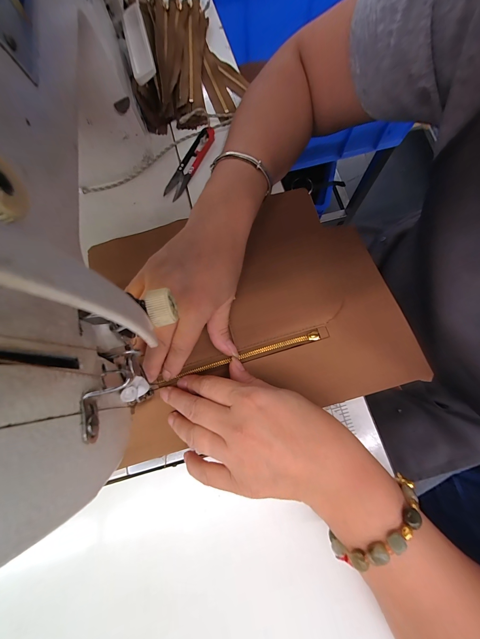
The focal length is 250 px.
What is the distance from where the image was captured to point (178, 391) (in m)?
0.225

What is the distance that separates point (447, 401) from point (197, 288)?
36.1 cm

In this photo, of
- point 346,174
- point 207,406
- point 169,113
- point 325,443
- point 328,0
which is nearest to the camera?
point 325,443

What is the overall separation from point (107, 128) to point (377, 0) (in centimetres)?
25.7

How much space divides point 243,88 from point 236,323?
0.325 m

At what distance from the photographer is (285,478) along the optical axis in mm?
173

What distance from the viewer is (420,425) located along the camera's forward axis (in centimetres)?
35.3

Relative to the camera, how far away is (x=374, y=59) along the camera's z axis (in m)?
0.208

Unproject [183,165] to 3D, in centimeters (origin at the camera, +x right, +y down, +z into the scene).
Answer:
(-7.0, -19.0, 30.5)

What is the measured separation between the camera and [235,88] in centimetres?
33.4

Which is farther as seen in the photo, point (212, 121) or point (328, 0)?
point (328, 0)

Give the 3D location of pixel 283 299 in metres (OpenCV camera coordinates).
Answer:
(0.045, -0.020, 0.256)

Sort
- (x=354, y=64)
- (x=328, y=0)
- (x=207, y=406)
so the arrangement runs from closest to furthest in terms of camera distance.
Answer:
(x=207, y=406)
(x=354, y=64)
(x=328, y=0)

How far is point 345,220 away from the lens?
96.5cm

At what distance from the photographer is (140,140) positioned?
11.33 inches

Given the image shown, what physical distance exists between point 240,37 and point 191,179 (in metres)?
0.551

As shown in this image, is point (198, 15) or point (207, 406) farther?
point (198, 15)

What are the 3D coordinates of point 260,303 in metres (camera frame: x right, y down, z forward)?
(0.021, -0.017, 0.256)

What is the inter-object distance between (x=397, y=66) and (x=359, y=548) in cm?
36.0

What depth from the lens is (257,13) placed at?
0.556 metres

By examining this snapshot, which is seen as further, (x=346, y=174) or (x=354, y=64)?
(x=346, y=174)

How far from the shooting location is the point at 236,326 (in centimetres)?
25.2

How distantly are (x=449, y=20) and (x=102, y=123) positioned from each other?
291 mm
